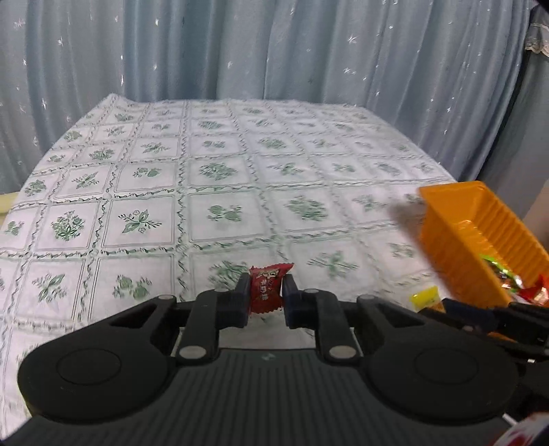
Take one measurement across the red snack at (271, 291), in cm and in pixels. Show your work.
Physical size: about 2.8 cm
Endpoints: (271, 265), (272, 311)
Size in pixels = sqrt((272 - 271)^2 + (311 - 265)^2) = 46 px
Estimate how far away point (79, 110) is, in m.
0.535
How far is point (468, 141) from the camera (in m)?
0.958
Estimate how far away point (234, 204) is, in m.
0.303
